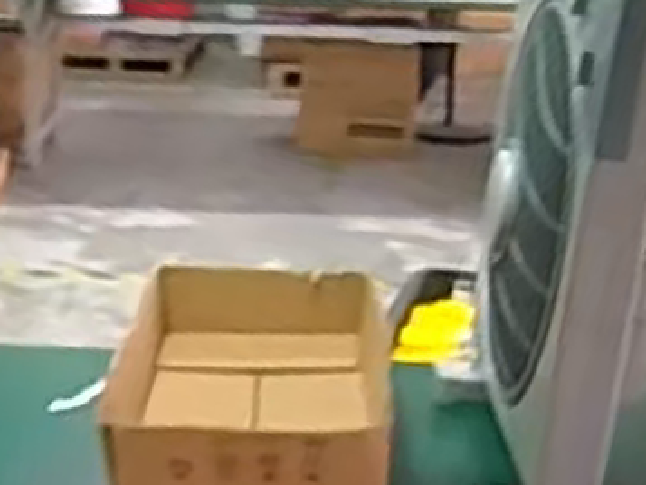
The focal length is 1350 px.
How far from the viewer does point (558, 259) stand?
0.946m

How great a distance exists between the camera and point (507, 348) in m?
1.055

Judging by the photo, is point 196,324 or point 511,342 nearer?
point 511,342

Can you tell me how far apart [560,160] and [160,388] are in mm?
462

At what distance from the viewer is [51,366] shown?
125.6cm

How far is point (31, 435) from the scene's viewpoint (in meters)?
1.191

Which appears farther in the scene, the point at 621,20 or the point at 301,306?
the point at 301,306

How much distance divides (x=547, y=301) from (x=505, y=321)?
93 mm

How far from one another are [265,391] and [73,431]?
0.182m

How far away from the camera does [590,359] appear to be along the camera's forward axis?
3.095 feet

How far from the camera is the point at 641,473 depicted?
101.3cm

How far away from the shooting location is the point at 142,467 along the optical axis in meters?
0.991

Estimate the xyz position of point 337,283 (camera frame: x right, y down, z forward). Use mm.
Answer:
(14, 42, 1373)

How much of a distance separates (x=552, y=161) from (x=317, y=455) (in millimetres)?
274

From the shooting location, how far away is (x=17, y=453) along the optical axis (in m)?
1.172

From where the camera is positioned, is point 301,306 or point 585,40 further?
point 301,306

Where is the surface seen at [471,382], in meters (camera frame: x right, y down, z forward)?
(0.134, 0.128, 1.226)

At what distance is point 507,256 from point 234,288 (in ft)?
1.288

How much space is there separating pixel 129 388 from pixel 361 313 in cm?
28.0

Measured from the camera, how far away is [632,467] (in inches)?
39.81

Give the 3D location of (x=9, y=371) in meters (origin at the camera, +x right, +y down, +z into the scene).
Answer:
(-0.293, 0.121, 1.247)

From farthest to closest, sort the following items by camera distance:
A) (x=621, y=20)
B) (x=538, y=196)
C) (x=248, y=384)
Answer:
(x=248, y=384), (x=538, y=196), (x=621, y=20)

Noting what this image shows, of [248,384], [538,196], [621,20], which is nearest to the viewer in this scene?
[621,20]
